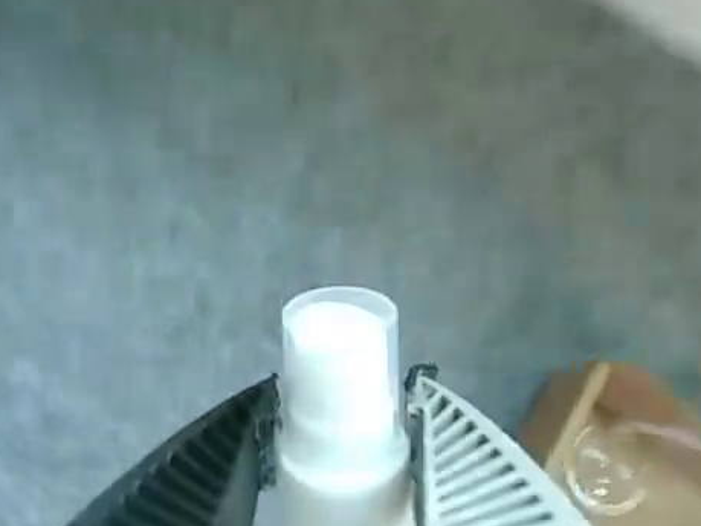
The 3D distance between pixel [440, 435] and pixel [307, 487] comes to 0.025m.
Depth comparison of pixel [671, 444] and pixel [440, 435]: the farther is pixel [671, 444].
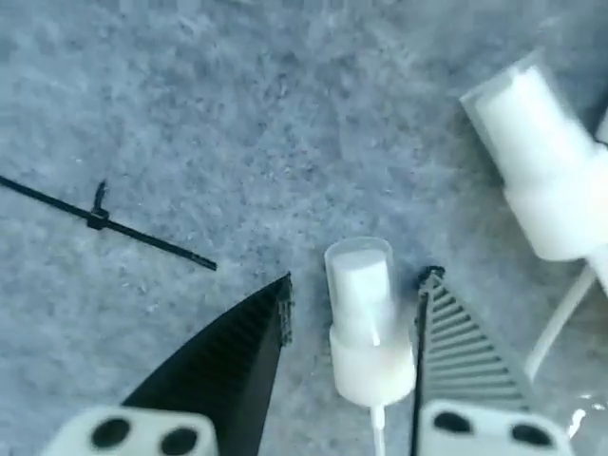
The 3D distance between pixel [212, 31] and pixel [370, 30] comes to 0.036m.
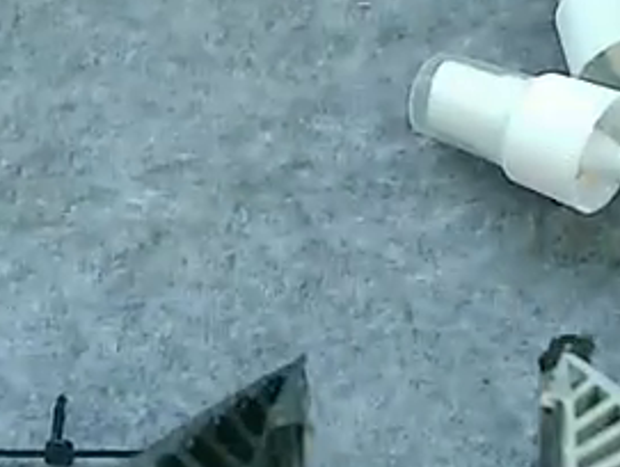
The 3D distance between pixel [509, 282] and pixel [467, 163] comes to 0.028m.
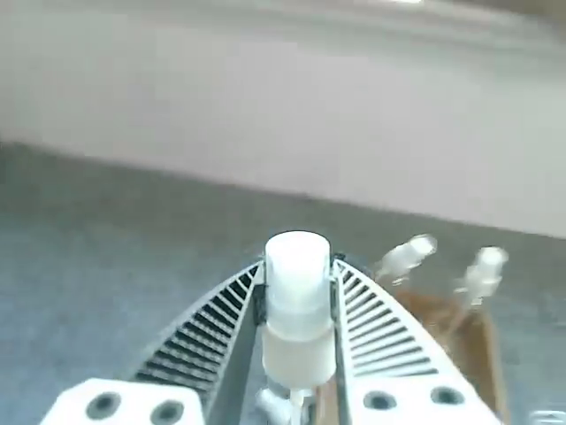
The 3D distance between pixel [411, 360] and pixel [147, 204] comes to 0.495m.
